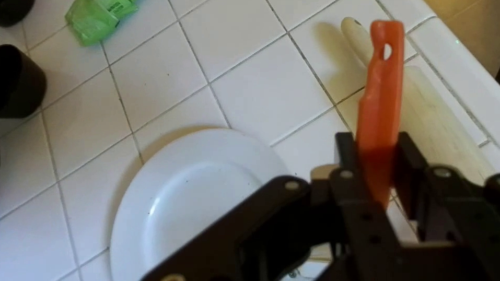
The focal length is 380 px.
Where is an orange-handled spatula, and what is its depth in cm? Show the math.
Location: (380, 115)
Edges: (357, 112), (400, 115)
Size in pixels = √((400 − 357)² + (115 − 112)²) = 43 px
True size ≈ 1.7 cm
Depth = focal length × true size ÷ size in pixels = 380 × 1.7 ÷ 43 = 15.0 cm
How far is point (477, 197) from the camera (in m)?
0.110
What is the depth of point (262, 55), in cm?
45.1
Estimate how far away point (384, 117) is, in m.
0.158
